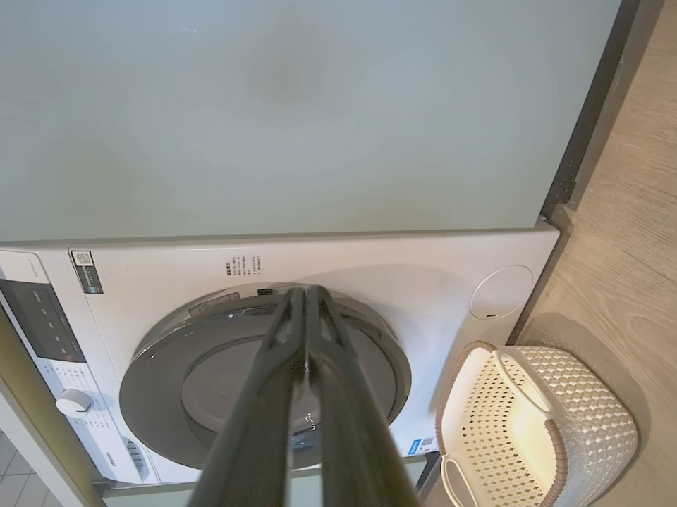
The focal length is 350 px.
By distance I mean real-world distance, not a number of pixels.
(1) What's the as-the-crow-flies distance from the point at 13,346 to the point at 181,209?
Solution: about 35.5 centimetres
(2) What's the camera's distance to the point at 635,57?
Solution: about 44.0 centimetres
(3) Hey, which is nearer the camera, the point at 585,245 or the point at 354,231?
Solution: the point at 354,231
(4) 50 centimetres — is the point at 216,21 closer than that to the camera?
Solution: yes
